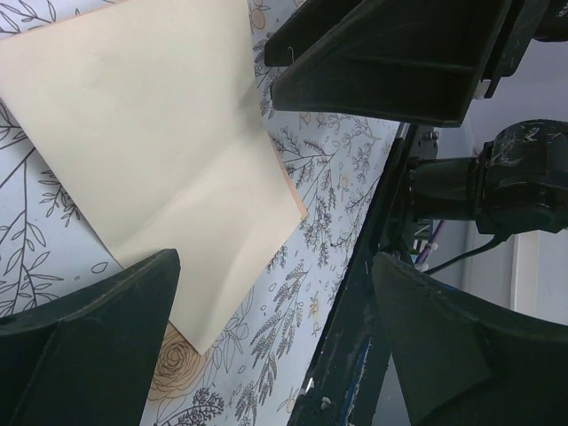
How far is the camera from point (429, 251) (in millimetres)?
425

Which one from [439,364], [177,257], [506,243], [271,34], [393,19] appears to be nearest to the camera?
[439,364]

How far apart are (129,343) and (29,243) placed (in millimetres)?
48

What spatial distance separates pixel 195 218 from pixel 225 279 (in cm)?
3.6

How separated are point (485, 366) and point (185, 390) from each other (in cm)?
13.4

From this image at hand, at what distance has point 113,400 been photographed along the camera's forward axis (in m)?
0.092

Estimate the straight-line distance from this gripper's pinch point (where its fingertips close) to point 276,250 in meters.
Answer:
0.059

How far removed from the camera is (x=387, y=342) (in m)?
0.335

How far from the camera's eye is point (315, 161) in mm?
238

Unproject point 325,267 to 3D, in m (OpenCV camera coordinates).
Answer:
(0.035, 0.037, 0.250)

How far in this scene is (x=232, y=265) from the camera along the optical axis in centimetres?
18.1

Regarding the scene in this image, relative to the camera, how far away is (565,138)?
0.268 meters

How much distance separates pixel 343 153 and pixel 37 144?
0.204 m

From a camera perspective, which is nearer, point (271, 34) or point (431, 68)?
point (431, 68)

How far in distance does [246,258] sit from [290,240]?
4.0 cm

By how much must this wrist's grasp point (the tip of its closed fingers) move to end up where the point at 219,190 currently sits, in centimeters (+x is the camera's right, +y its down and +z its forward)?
(-2.7, -3.1, 2.4)

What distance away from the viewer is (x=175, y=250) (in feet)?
0.491

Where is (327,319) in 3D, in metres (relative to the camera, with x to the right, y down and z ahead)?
(0.037, 0.075, 0.255)

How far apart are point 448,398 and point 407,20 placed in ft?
0.416

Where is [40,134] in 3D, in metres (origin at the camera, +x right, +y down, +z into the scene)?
(-0.077, -0.027, 0.112)

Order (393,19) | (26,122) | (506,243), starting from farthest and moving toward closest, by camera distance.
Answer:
(506,243) → (393,19) → (26,122)

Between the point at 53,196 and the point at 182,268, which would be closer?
the point at 53,196

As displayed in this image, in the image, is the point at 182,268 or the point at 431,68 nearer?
the point at 431,68

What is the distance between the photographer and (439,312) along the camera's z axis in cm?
8.8

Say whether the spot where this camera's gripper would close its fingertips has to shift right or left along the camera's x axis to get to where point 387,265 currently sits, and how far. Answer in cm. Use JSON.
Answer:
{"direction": "right", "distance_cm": 4.2}

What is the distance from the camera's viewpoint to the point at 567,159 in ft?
0.852

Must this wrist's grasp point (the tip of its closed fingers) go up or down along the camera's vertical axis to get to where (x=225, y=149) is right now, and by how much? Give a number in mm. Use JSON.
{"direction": "up", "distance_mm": 52}
